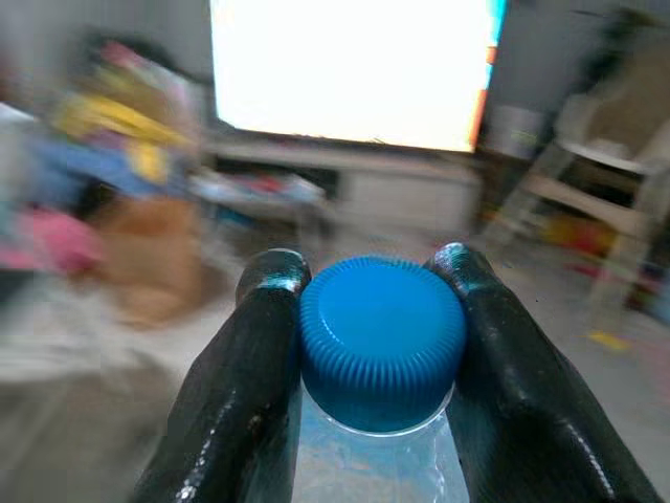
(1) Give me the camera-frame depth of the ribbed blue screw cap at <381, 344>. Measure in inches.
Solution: approximately 2.6 inches
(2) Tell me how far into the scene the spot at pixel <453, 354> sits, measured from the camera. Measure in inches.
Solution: approximately 2.7 inches
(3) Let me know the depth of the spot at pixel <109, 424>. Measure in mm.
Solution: approximately 964 millimetres
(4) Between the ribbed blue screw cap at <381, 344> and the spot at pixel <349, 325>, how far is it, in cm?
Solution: approximately 0.6 centimetres
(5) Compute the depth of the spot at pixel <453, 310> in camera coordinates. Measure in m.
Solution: approximately 0.074 metres
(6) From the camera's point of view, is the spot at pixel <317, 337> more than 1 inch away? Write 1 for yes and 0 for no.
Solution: 1
